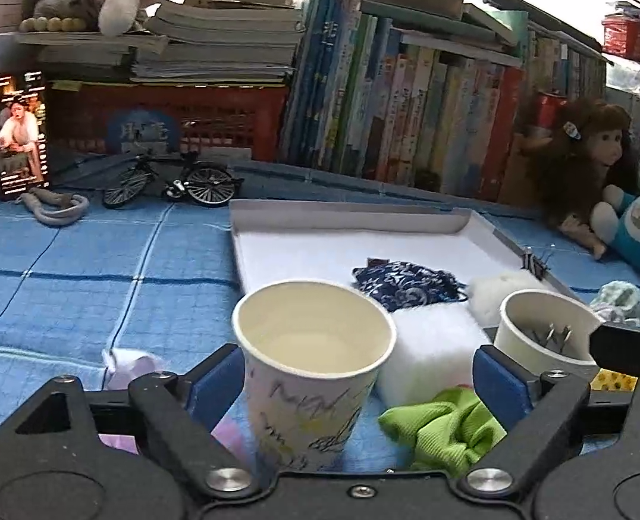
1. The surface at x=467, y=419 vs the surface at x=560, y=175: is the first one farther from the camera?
Nope
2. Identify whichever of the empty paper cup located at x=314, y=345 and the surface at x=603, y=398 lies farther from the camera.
The empty paper cup located at x=314, y=345
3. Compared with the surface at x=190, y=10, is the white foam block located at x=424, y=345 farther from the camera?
Nope
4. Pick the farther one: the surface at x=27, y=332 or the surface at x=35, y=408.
The surface at x=27, y=332
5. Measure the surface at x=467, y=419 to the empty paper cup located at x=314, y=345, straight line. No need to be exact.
0.09 metres
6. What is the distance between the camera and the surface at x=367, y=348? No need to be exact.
0.22 metres
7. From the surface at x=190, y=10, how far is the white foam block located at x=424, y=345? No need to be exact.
0.49 metres
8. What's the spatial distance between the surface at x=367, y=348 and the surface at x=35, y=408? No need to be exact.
0.17 metres
